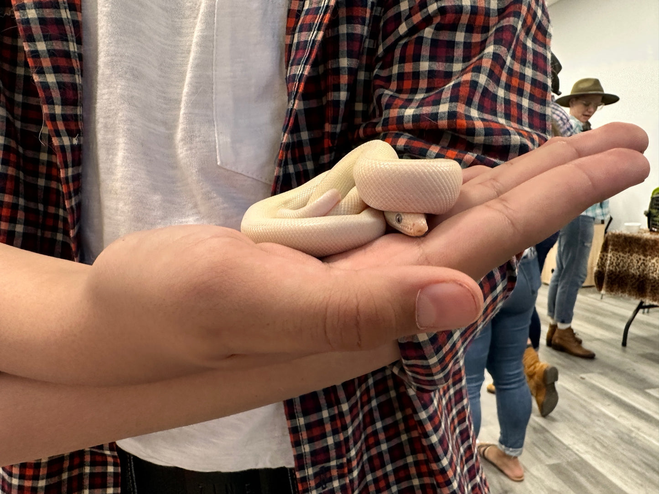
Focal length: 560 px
When sizing up the wide-brim felt hat and the person standing in background at 574,232, the larger one is the person standing in background.
The Euclidean distance from the wide-brim felt hat at 587,90 to the brown leather boot at 541,381 measures 1.94 m.
